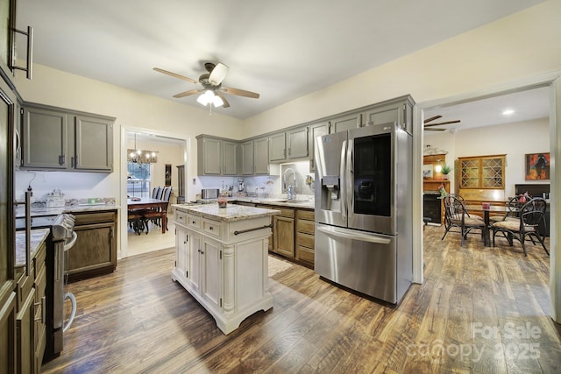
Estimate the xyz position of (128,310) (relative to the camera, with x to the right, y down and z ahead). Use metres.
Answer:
(-1.48, 1.21, 2.07)

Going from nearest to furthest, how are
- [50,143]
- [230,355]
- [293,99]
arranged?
[230,355]
[50,143]
[293,99]

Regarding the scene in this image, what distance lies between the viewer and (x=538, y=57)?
1.97 meters

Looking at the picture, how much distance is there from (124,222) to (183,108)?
7.89 feet

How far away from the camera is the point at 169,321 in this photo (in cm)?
192

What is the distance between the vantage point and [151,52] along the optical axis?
103 inches

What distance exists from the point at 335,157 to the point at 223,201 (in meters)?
1.39

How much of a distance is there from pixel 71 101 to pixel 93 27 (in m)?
1.52

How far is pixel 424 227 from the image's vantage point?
612 cm

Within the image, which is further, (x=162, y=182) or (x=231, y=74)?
(x=162, y=182)

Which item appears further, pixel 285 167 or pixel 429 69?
pixel 285 167

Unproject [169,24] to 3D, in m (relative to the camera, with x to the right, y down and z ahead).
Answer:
(-1.13, -1.66, 2.16)

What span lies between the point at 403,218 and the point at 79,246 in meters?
3.94

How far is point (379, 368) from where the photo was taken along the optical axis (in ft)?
4.71

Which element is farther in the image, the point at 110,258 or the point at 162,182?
the point at 162,182

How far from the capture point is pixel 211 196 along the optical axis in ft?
15.0

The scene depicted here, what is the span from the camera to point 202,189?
4539 mm

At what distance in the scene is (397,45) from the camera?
2.50 m

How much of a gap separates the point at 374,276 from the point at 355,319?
1.62ft

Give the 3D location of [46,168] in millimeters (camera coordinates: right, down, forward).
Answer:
(-3079, -243, 2793)

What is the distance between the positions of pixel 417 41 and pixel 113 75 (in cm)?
415

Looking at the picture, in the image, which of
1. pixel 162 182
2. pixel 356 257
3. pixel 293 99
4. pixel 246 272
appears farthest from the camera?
pixel 162 182

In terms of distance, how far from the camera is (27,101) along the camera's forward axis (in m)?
2.81
